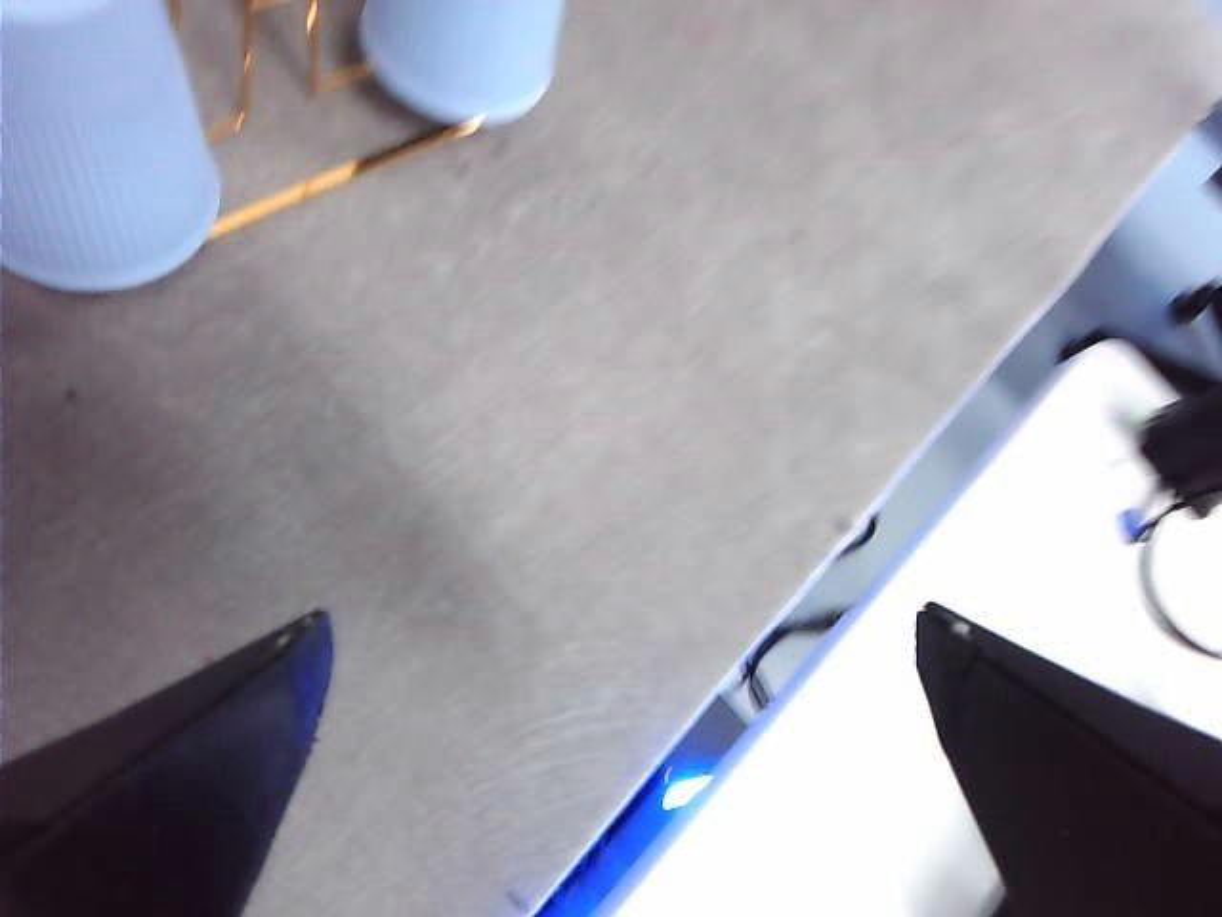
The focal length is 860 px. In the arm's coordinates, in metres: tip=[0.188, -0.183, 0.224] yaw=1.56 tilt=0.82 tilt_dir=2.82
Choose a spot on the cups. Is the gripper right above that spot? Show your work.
Cups: pixel (96, 155)
Where the gripper would land: (443, 754)
Gap right in the picture ≈ -0.125 m
Gap up in the picture ≈ 0.152 m
Picture right, in the arm's axes = (cos(yaw), sin(yaw)) = (cos(1.56), sin(1.56)) = (0.011, 1.000)
Picture up, in the arm's axes = (-sin(yaw), cos(yaw)) = (-1.000, 0.011)
Move = gap right × picture right + gap up × picture up = -0.125 × (0.011, 1.000) + 0.152 × (-1.000, 0.011) = (-0.153, -0.123) m
Target = tip + move = (0.188, -0.183) + (-0.153, -0.123) = (0.035, -0.306) m
Distance to move = √((-0.153)² + (-0.123)²) = 0.196 m
Lined up (within 0.02 m)? 0.196 ≥ 0.02, so no
